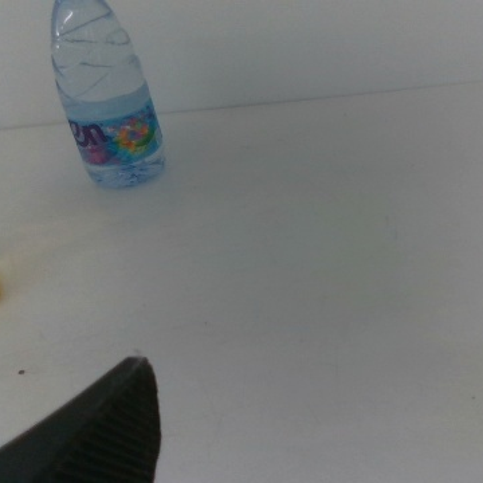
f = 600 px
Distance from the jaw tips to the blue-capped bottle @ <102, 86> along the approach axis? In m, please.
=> about 0.359m
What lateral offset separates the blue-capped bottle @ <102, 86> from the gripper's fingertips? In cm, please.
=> left by 16.0cm
